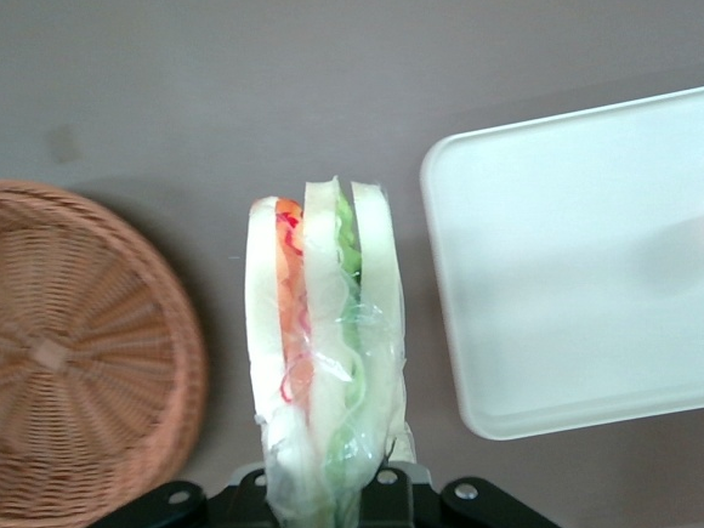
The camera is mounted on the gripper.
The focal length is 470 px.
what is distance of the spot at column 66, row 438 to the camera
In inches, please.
Approximately 16.9 in.

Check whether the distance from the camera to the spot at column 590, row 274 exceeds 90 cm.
no

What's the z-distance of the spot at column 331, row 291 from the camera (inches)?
Somewhere near 5.3 in.

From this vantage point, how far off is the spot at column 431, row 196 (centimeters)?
Close to 38.6 cm.

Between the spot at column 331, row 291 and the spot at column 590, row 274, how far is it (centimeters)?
It comes to 32.7 cm.

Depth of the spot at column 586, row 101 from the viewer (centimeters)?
37.1 cm, roughly.

